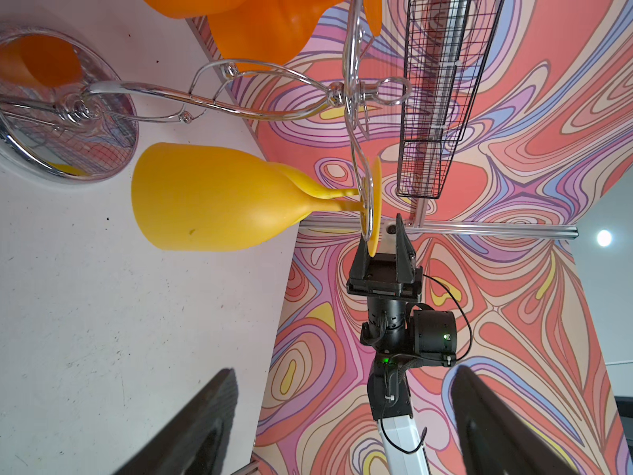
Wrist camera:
Need to know if the surface at column 595, row 412 is further from the camera than the surface at column 177, row 440. Return a boolean. true
Check: the surface at column 296, row 426 nearer than 60 centimeters to camera? Return a boolean. false
For the surface at column 37, row 54 and the surface at column 128, row 299, whose distance to the camera is larger? Answer in a sentence. My answer is the surface at column 128, row 299.
How much distance separates the camera from the surface at column 419, row 209 (centimeters)? Tell me briefly. Roughly 84.9 centimeters from the viewpoint.
Estimate, in the real 3D scene, the distance from the surface at column 494, row 422 to the surface at column 37, row 54. [centimeters] Tell me briefly. approx 44.1 centimeters
How much distance separates the camera from the surface at column 494, row 422 (centimeters)? Answer in a sentence. I'd estimate 6.5 centimeters.
Distance, the surface at column 128, row 299 to the surface at column 296, row 426 (centimeters)? Tell me briefly. Roughly 62.9 centimeters in a straight line.
